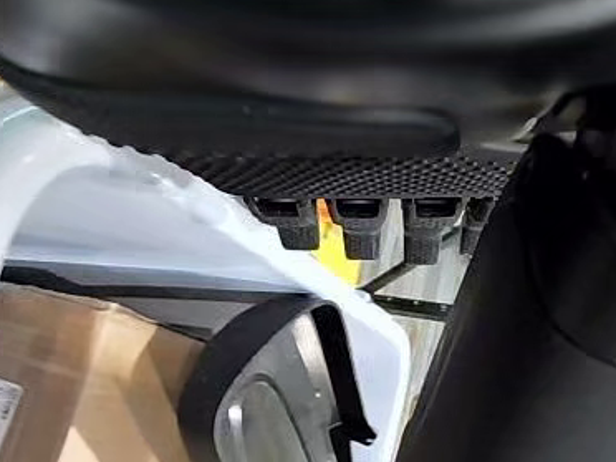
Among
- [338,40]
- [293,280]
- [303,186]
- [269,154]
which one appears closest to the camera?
[338,40]

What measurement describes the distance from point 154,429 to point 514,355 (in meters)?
0.33

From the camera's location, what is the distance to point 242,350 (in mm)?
313

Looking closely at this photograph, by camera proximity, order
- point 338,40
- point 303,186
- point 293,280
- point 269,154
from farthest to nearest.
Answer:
point 293,280 → point 303,186 → point 269,154 → point 338,40

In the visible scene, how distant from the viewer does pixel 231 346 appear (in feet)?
1.04

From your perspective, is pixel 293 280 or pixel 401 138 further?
pixel 293 280

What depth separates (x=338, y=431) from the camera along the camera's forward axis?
0.41 meters

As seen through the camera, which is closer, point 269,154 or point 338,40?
point 338,40

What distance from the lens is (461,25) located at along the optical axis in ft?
0.15

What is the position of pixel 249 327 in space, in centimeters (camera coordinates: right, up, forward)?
(-3.7, -6.3, 32.7)

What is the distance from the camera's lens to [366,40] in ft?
0.16

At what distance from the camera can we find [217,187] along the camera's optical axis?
0.334ft

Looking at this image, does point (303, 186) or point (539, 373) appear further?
point (303, 186)

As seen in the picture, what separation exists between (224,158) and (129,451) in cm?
29.7

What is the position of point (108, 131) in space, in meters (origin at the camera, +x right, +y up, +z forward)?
(-0.024, 0.012, 0.070)

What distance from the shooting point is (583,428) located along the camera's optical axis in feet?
0.17

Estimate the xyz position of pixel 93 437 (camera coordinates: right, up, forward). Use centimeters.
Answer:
(-12.3, -12.2, 30.7)

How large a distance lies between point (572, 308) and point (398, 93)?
2.9 centimetres

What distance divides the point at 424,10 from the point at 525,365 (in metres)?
0.04

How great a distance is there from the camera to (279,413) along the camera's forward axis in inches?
13.81

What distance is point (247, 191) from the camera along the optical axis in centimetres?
10.4

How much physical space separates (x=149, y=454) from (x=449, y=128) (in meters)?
0.34

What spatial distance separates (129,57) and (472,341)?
0.164 ft
